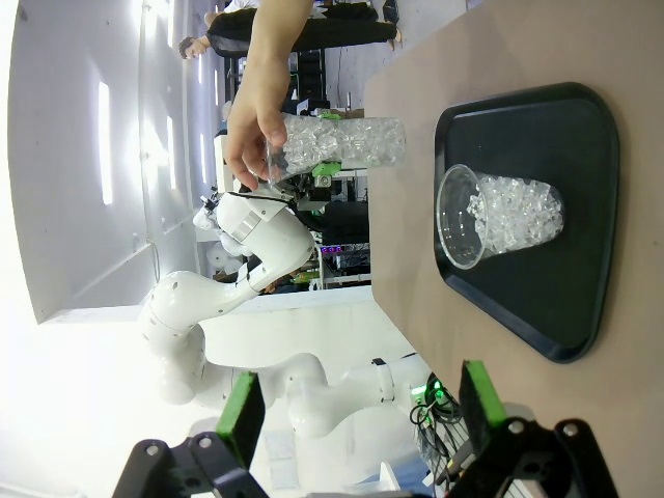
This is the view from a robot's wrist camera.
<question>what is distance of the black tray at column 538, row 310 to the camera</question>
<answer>40.4 centimetres</answer>
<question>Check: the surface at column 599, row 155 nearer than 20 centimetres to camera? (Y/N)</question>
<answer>N</answer>
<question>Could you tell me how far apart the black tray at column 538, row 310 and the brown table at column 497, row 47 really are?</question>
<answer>33.7 centimetres</answer>
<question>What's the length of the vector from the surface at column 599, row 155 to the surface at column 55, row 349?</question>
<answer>150.6 centimetres</answer>
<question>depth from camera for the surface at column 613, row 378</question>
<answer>26.9 centimetres</answer>
